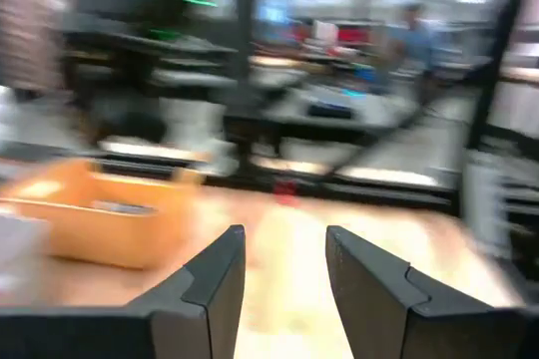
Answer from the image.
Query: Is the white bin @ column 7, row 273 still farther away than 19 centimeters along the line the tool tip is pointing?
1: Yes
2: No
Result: 2
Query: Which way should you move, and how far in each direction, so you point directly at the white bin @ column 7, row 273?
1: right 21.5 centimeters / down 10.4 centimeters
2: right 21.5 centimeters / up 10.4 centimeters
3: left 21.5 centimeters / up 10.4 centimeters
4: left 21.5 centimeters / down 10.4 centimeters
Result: 4
